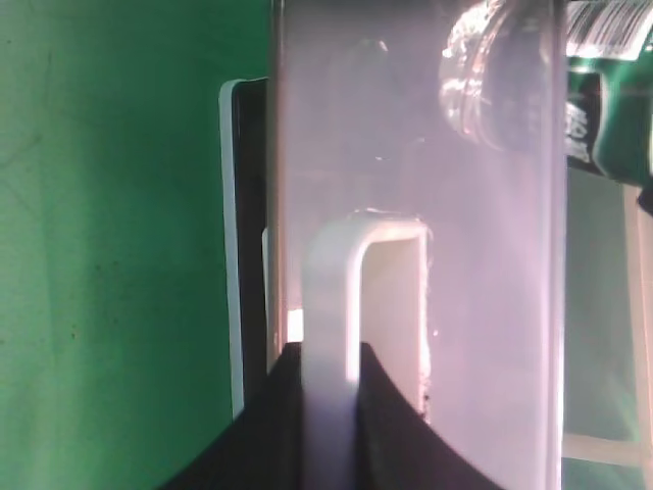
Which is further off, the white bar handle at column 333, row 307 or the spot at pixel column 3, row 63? spot at pixel column 3, row 63
